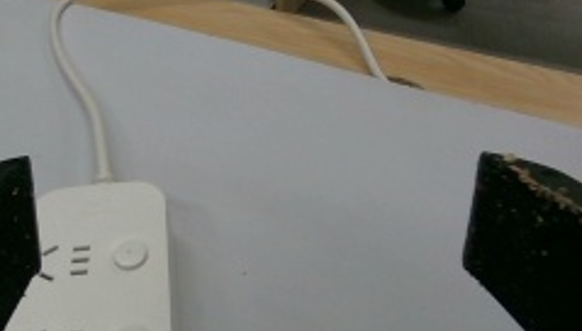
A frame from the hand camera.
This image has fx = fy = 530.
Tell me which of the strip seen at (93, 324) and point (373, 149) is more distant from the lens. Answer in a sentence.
The farther one is point (373, 149).
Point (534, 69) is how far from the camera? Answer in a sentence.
Point (534, 69) sits about 16.8 inches away.
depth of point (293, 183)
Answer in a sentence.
It's about 12.0 inches away.
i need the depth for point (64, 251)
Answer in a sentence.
Its depth is about 8.7 inches.
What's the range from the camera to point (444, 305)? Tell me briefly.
Roughly 10.1 inches from the viewpoint.
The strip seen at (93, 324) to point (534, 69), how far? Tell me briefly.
Just about 14.5 inches.
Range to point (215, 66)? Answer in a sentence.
I'd say 15.2 inches.
